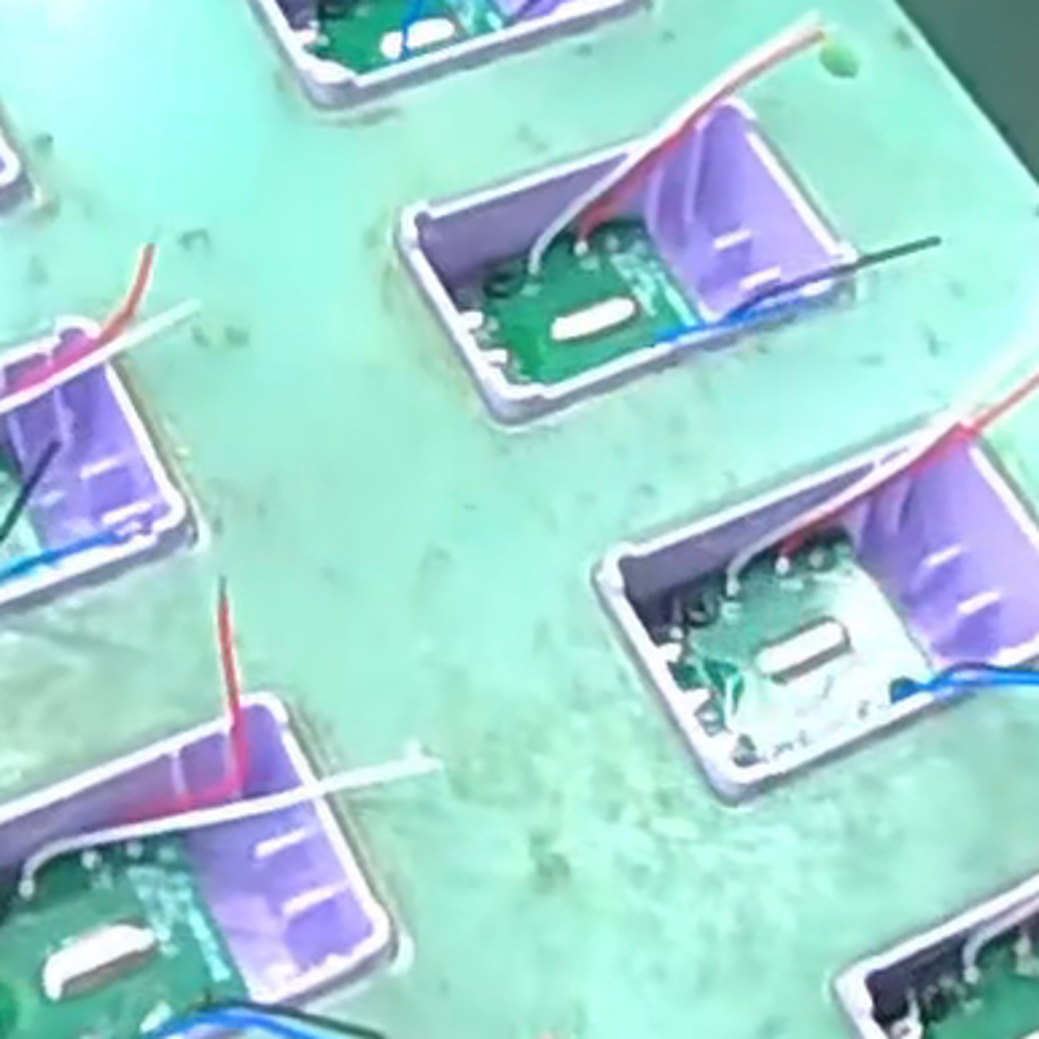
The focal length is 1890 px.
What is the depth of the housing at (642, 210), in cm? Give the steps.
Opposite edges: (394, 241), (825, 35)
Actual size ~ 3.8 cm
Size in the image = sqrt((825 - 394)**2 + (241 - 35)**2) = 478 px
Distance = focal length * actual size / size in the image = 1890 * 3.8 / 478 = 15.0 cm
